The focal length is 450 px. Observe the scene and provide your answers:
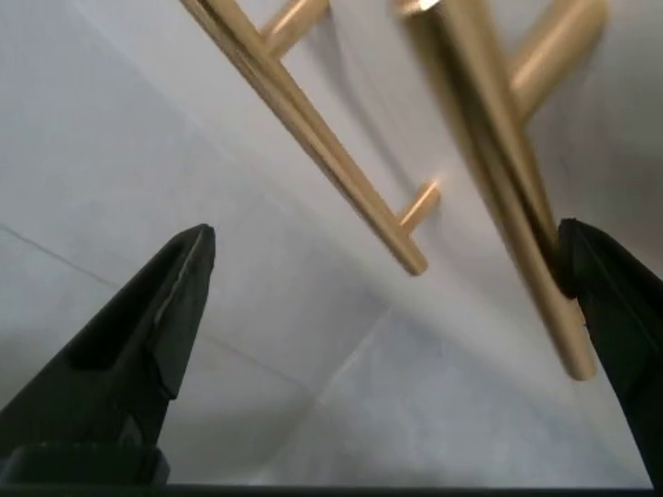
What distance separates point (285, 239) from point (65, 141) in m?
0.303

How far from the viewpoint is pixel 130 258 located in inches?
22.29

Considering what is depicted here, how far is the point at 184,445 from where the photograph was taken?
0.725 meters

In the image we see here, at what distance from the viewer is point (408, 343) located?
841 mm

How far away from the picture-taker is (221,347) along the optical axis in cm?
69.5

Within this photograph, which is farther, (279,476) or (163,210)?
(279,476)

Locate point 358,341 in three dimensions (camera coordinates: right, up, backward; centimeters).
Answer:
(5.3, -17.9, -87.0)

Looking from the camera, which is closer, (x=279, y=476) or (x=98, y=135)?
(x=98, y=135)

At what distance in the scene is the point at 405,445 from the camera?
0.756m

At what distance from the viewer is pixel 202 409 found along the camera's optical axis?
72.1 centimetres

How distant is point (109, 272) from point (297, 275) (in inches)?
10.59

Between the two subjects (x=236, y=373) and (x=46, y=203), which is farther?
(x=236, y=373)

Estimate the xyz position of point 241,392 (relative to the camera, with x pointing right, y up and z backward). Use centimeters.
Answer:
(-14.8, -23.7, -75.1)

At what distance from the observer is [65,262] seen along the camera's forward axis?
1.743ft

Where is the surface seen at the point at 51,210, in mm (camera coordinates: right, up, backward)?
(-301, 41, -501)

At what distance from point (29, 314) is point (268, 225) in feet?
0.995

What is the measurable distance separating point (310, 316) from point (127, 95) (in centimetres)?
43.5

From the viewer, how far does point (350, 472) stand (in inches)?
30.97

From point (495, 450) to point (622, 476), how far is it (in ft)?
0.552

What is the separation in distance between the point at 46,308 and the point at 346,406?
52.8 centimetres

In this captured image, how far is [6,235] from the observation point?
48.9 centimetres
